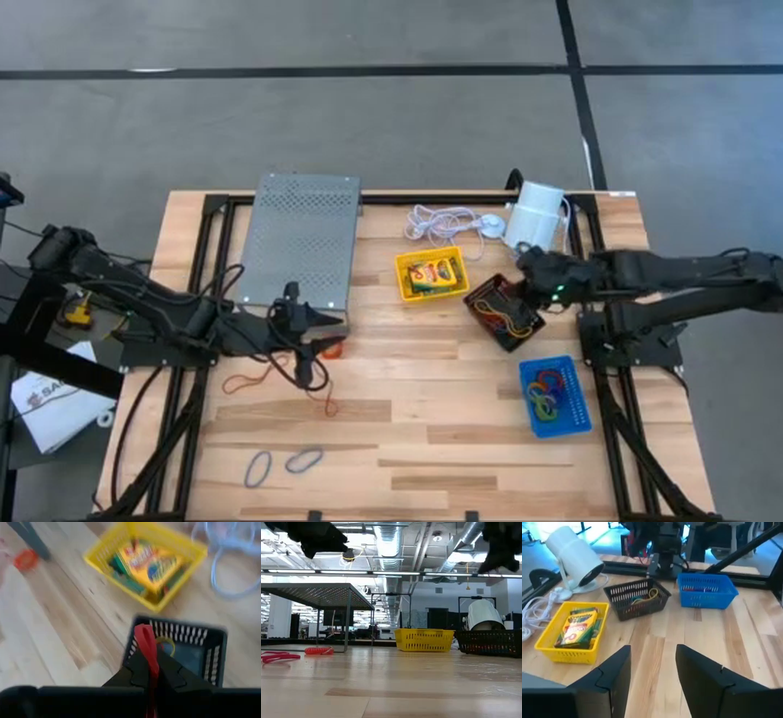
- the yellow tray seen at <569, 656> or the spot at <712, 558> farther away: the spot at <712, 558>
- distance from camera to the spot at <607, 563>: 712 millimeters
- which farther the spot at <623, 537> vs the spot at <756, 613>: the spot at <623, 537>
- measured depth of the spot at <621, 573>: 667 millimeters
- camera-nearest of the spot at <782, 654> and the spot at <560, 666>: the spot at <560, 666>
